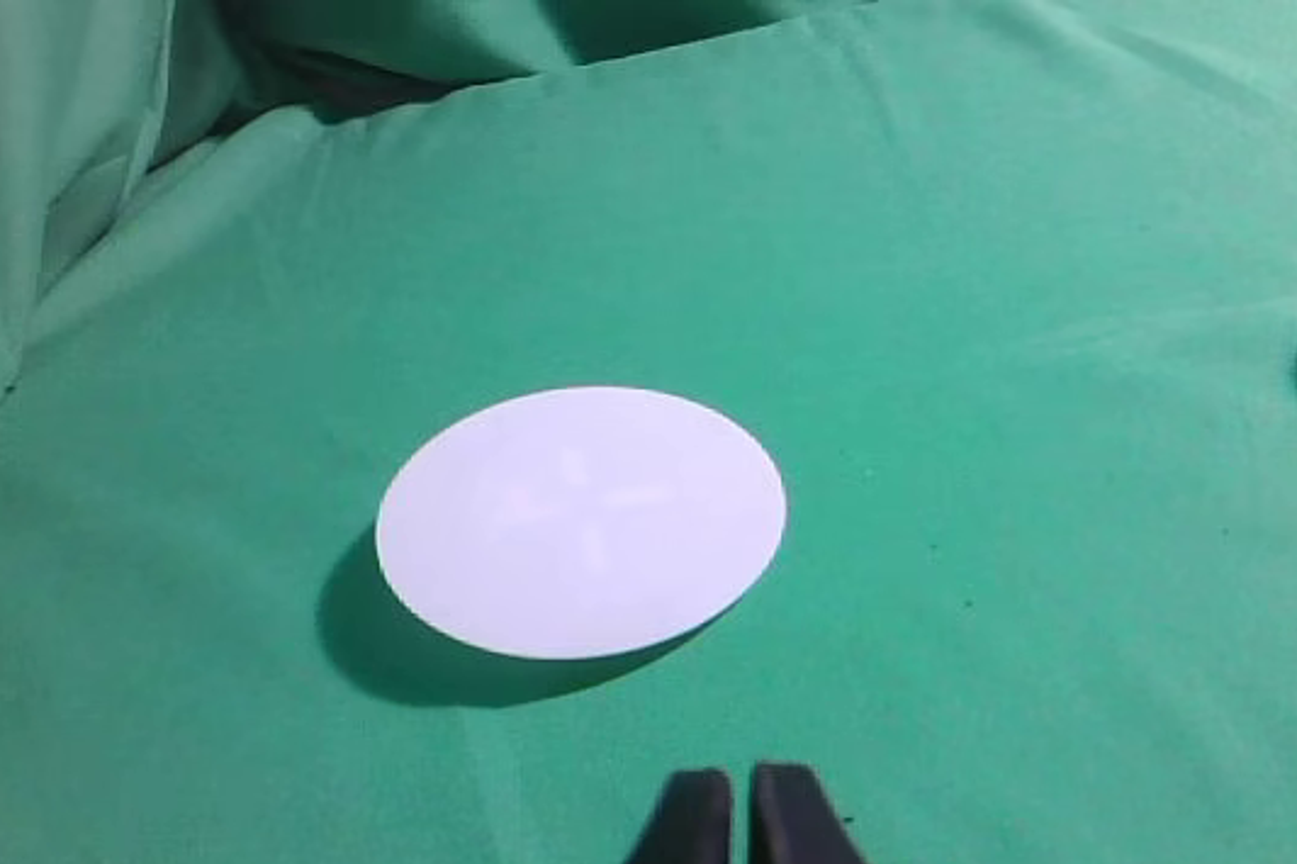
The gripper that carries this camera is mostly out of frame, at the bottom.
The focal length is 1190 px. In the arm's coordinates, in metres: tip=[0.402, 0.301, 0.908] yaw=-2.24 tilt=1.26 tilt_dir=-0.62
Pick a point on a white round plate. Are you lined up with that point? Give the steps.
White round plate: at (582, 522)
Going straight down, the gripper lands: below the image
Error right in the image ≈ -0.062 m
Error up in the image ≈ 0.197 m
Image right, in the arm's axes = (cos(yaw), sin(yaw)) = (cos(-2.24), sin(-2.24)) = (-0.620, -0.784)
Image up, in the arm's axes = (-sin(yaw), cos(yaw)) = (0.784, -0.620)
Move = error right · image right + error up · image up = -0.062 · (-0.620, -0.784) + 0.197 · (0.784, -0.620) = (0.193, -0.074) m
Goal = tip + move = (0.402, 0.301) + (0.193, -0.074) = (0.595, 0.227) m
Distance to move = √(0.193² + (-0.074)²) = 0.207 m
Lined up (within 0.02 m)? 0.207 ≥ 0.02, so no
